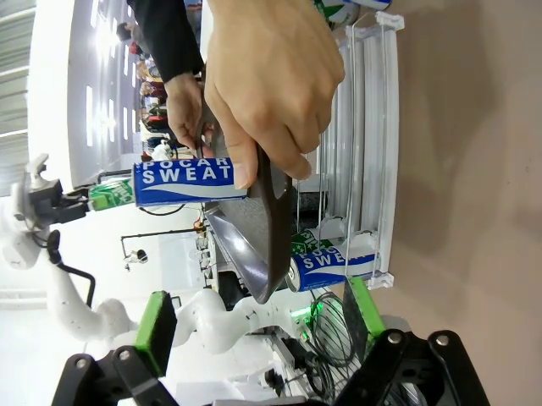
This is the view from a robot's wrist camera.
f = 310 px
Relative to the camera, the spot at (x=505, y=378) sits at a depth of 22.7 cm.
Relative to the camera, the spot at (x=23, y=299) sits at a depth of 341.4 cm.
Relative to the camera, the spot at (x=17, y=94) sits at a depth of 286.7 cm.
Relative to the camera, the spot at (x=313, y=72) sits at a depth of 20.1 cm.
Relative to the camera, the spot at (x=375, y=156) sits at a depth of 42.3 cm.
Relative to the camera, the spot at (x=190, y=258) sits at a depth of 293.7 cm.
